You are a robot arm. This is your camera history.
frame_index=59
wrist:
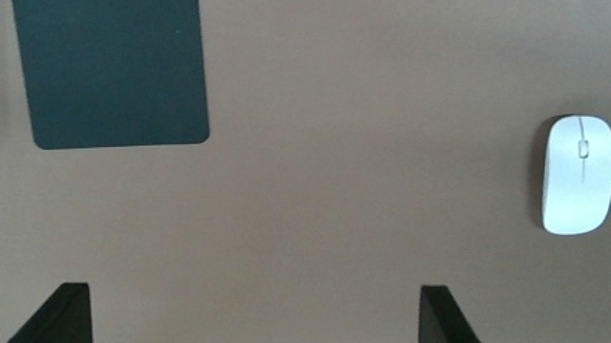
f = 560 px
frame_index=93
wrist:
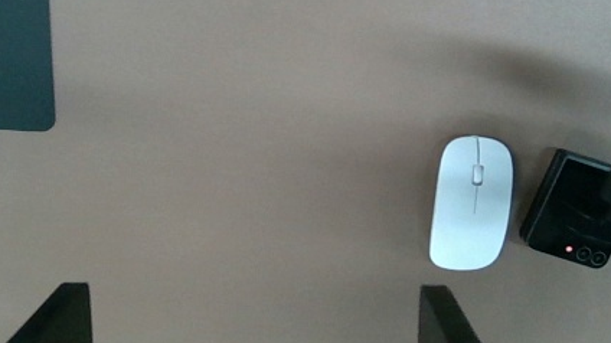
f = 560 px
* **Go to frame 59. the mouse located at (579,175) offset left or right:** Right: 26 cm.
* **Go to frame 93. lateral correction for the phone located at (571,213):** Right.
